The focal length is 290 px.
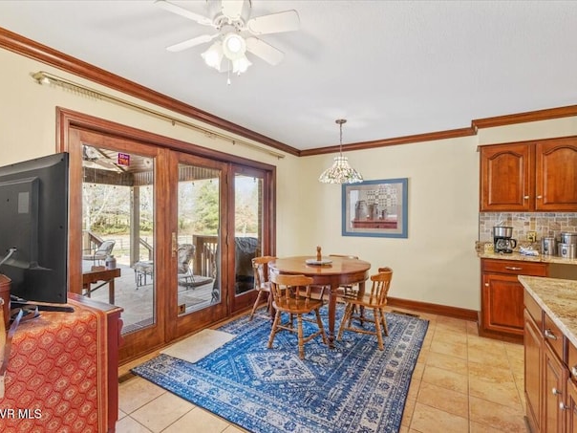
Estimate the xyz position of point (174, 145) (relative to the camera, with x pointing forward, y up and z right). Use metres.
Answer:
(3.01, 0.73, -1.18)

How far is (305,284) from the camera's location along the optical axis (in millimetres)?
2642

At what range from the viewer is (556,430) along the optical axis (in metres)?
1.22

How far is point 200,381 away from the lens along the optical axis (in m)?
2.32

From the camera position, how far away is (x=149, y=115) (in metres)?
2.80

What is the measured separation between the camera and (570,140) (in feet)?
9.86

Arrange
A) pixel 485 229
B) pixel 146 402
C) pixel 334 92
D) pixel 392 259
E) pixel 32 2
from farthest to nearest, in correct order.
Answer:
pixel 392 259 → pixel 485 229 → pixel 334 92 → pixel 146 402 → pixel 32 2

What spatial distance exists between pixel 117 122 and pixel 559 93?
408cm

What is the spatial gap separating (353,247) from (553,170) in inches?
103

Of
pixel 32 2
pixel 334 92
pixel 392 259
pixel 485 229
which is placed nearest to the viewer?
pixel 32 2

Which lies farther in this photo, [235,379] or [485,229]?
[485,229]

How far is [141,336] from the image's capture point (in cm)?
277

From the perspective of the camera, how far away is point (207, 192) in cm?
351

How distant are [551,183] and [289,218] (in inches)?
135

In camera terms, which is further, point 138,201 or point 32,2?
point 138,201

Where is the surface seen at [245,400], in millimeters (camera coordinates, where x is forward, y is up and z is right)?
(2103, -1339, -316)

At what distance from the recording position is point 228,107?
3.17m

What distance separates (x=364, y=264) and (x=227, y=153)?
7.08ft

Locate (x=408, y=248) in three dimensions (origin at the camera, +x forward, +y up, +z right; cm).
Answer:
(423, -47, 178)

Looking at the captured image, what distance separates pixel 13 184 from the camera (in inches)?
46.0

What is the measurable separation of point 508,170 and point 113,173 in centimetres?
422

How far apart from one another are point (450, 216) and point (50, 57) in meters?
4.51

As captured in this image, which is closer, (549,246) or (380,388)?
(380,388)
